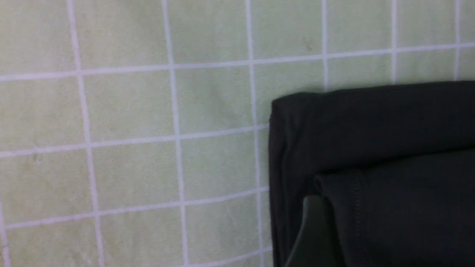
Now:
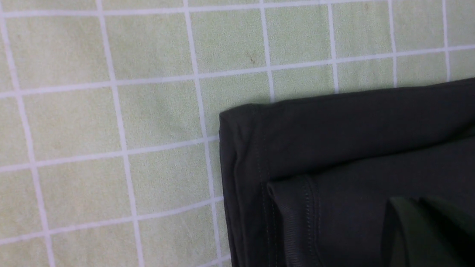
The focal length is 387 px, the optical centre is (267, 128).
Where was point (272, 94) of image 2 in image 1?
[326, 83]
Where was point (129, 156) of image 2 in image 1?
[181, 140]
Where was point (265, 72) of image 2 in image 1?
[321, 60]
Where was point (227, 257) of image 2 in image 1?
[269, 248]
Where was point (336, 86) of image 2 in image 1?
[393, 77]
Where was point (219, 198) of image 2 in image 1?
[265, 188]
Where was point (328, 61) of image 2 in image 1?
[388, 50]
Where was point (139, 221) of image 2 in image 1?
[186, 206]
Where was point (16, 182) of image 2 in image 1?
[72, 162]
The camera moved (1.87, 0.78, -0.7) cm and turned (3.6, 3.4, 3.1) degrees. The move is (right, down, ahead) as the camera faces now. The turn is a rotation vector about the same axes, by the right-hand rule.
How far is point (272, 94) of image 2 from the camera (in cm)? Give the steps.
Match in image 1: (326, 83)
Lens distortion: small
Corrected for the turn = (326, 83) rotated by (-3.6, -3.4, -3.1) degrees = (301, 105)
Parallax in x = 301 - 272 = 29 px
Pixels from centre = 301 - 267 = 34 px
Depth = (focal length · move right - pixels from centre · move ahead) / parallax = (387 · 1.87 - 34 · (-0.7)) / 29 = (723.69 - (-23.8)) / 29 = 747.49 / 29 = 25.8 cm
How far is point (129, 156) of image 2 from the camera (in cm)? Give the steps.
Match in image 1: (181, 140)
Lens distortion: small
Corrected for the turn = (181, 140) rotated by (-3.6, -3.4, -3.1) degrees = (158, 170)
Parallax in x = 158 - 129 = 29 px
Pixels from centre = 158 - 267 = -109 px
Depth = (focal length · move right - pixels from centre · move ahead) / parallax = (387 · 1.87 - (-109) · (-0.7)) / 29 = (723.69 - 76.3) / 29 = 647.39 / 29 = 22.3 cm
